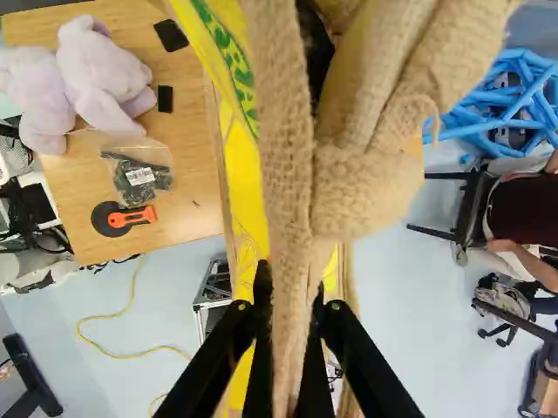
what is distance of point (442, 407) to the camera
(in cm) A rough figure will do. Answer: 193 centimetres.
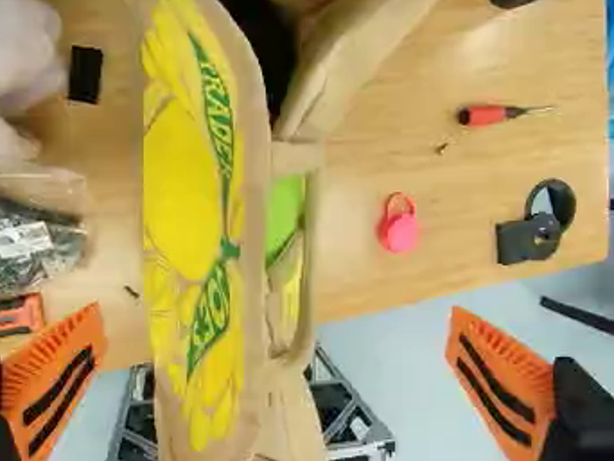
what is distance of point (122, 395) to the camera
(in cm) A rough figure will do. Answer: 119 centimetres.
